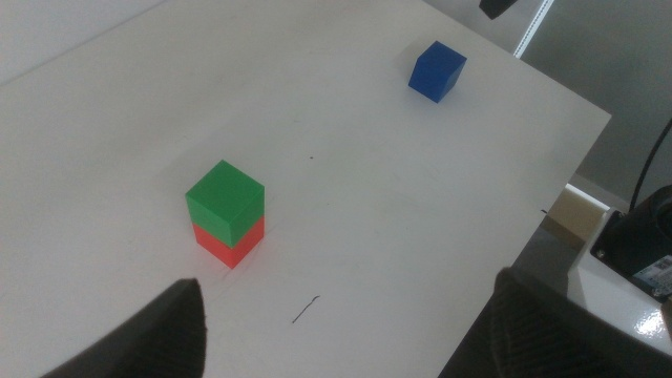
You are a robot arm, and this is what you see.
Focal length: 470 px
Operator: Which side of the green cube at (225, 197) is the midpoint between the green cube at (225, 197) and the blue cube at (439, 63), left or right?
Robot: Right.
Operator: Suppose someone insists the blue cube at (439, 63) is not closer to the camera than the green cube at (225, 197). Are they right or wrong?
Robot: Right.
Operator: So that the arms' paths don't cross, which object should the right-hand arm in the image handle, the blue cube at (439, 63) or the green cube at (225, 197)?
Robot: The blue cube.
